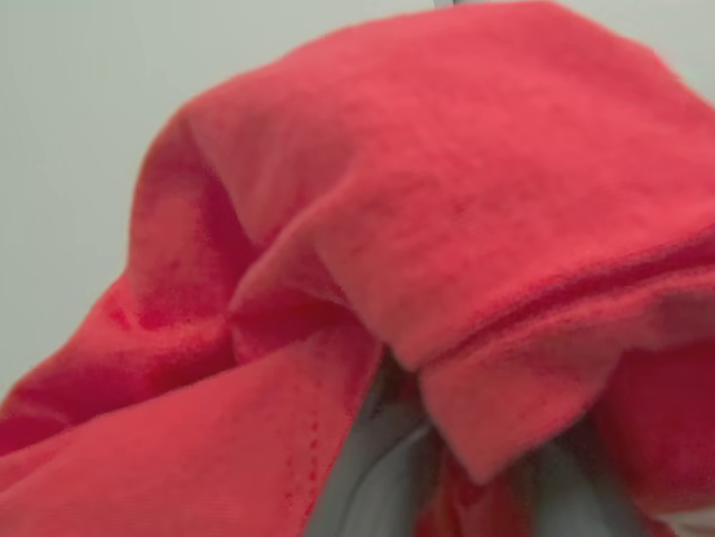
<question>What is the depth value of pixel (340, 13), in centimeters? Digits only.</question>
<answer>65.7</answer>
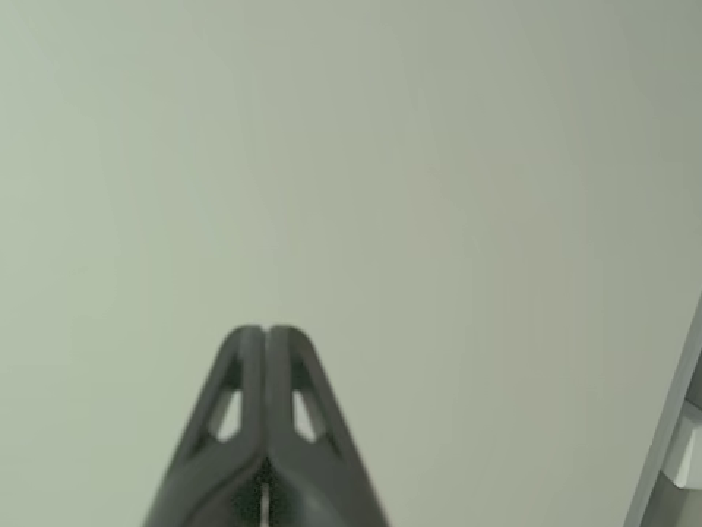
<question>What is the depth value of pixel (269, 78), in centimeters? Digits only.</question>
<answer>68.2</answer>
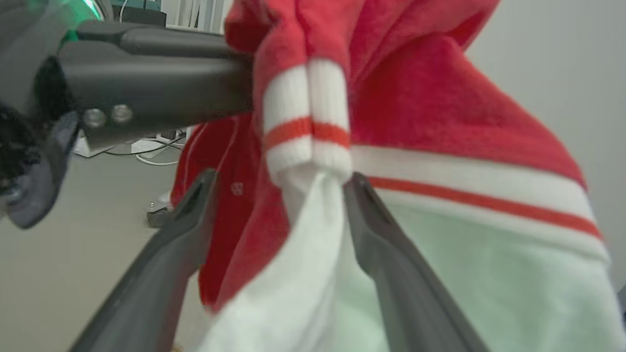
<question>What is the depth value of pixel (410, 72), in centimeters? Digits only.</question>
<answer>10.3</answer>
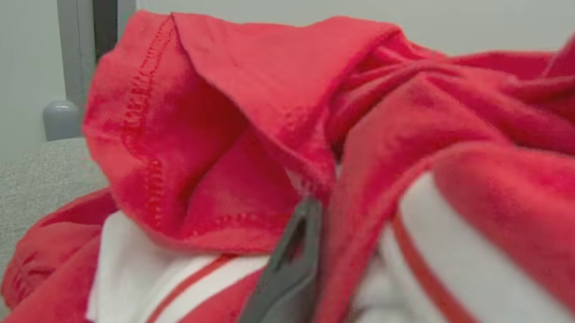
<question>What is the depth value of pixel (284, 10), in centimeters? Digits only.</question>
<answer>54.7</answer>
